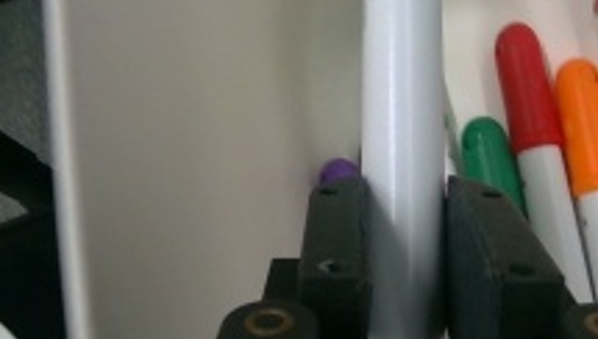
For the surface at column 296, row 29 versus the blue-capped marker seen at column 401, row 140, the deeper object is the surface at column 296, row 29.
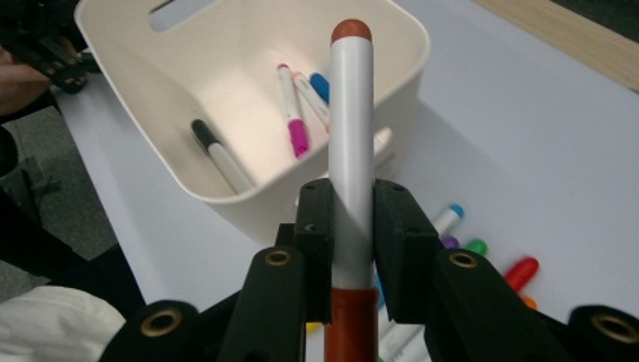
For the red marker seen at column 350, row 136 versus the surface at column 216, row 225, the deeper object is the surface at column 216, row 225.
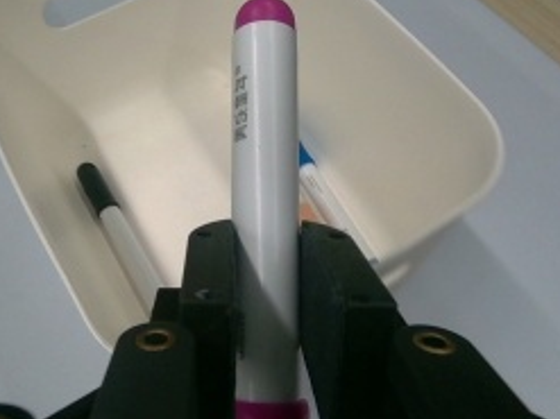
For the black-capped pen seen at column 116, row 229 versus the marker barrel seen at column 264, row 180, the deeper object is the black-capped pen.
